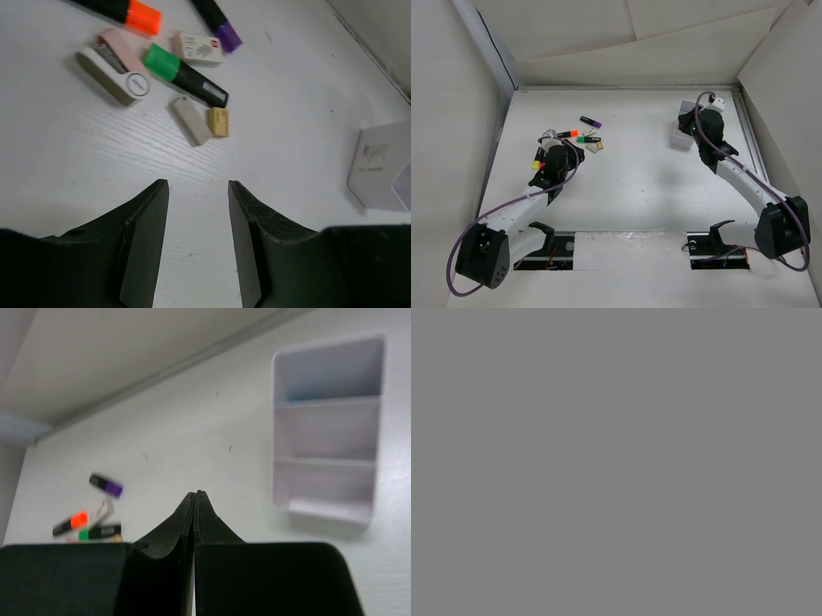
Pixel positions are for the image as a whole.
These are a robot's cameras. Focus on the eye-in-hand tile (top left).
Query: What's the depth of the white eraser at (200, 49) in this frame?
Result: Roughly 10.8 in.
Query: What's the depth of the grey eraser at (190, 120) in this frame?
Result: Roughly 10.5 in.
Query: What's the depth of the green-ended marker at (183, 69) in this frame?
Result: Roughly 10.2 in.
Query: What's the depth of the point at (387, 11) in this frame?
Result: Roughly 20.1 in.
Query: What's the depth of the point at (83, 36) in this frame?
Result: Roughly 8.7 in.
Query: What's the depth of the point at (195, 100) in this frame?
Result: Roughly 11.2 in.
